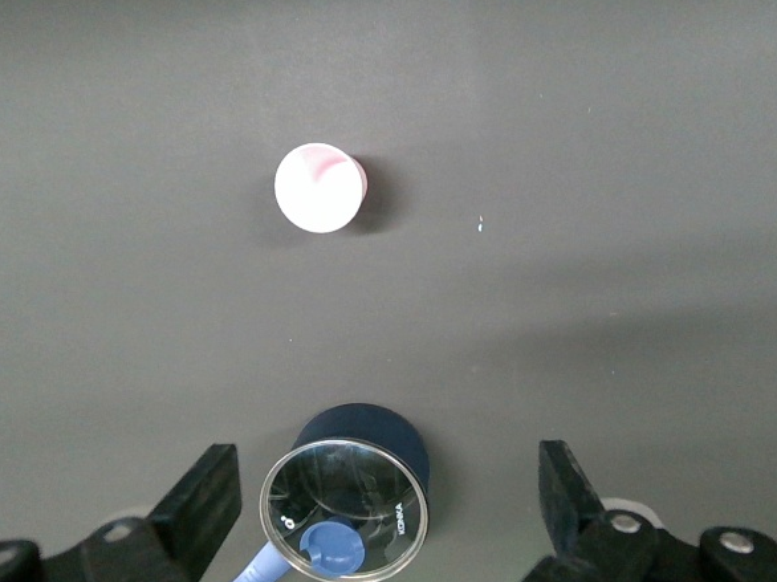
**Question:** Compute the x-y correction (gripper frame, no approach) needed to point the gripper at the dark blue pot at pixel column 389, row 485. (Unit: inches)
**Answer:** Left by 1.0 inches; down by 7.2 inches

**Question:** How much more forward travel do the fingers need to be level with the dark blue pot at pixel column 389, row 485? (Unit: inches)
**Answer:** 14.0 inches

